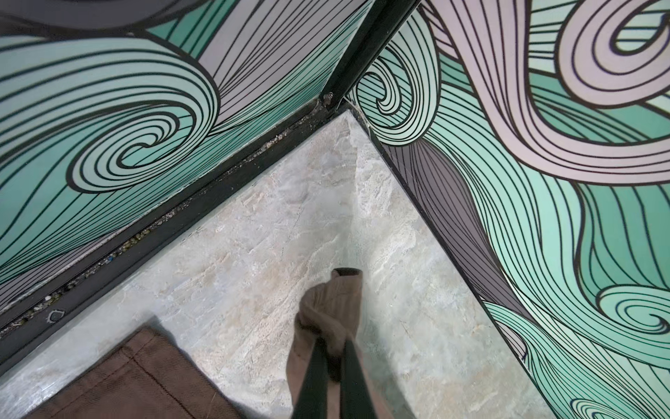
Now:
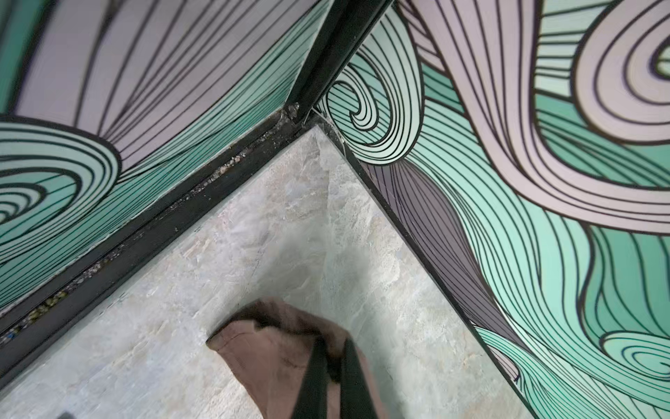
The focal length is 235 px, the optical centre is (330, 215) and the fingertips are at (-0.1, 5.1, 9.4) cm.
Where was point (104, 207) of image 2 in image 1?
[193, 157]
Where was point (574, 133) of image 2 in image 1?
[560, 103]
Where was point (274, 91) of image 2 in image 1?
[317, 79]
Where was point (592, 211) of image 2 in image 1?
[578, 169]
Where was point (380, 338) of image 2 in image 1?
[397, 295]
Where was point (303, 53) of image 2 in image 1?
[343, 47]
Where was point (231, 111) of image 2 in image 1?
[287, 91]
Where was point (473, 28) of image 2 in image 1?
[480, 23]
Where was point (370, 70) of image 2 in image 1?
[396, 61]
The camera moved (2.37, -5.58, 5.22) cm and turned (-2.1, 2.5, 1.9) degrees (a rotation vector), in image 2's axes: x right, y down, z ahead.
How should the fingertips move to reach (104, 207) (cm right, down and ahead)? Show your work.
Same point in image 1: (193, 157)
Lens distortion: small
Corrected for the turn = (193, 157) rotated by (2.1, -2.5, -1.9) degrees = (175, 151)
Disparity in x = 175 - 104 = 71 px
Pixels from centre = 175 - 330 = -155 px
Depth = (focal length * move right - pixels from centre * move ahead) / disparity = (235 * 2.37 - (-155) * 5.22) / 71 = (556.95 - (-809.1)) / 71 = 1366.05 / 71 = 19.2 cm
Right of the camera = (x - centre x) * depth / focal length = (104 - 330) * 19.2 / 235 = -18.5 cm
Down from the camera = (y - centre y) * depth / focal length = (207 - 215) * 19.2 / 235 = -0.7 cm
From the fingertips = (right, down, depth) - fingertips = (-18.5, -0.7, 19.2) - (-0.1, 5.1, 9.4) = (-18.4, -5.8, 9.8) cm
Is that point where the fingertips would close? no
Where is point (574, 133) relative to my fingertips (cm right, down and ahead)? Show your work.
Same point in image 1: (560, 103)
Lens distortion: small, but non-square pixels can throw off triangulation
Estimated depth ~ 16.6 cm
Right of the camera ~ 17.4 cm
Down from the camera ~ -5.5 cm
From the fingertips = (right, down, depth) - fingertips = (17.4, -5.5, 16.6) - (-0.1, 5.1, 9.4) = (17.5, -10.6, 7.2) cm
Is that point where the fingertips would close? no
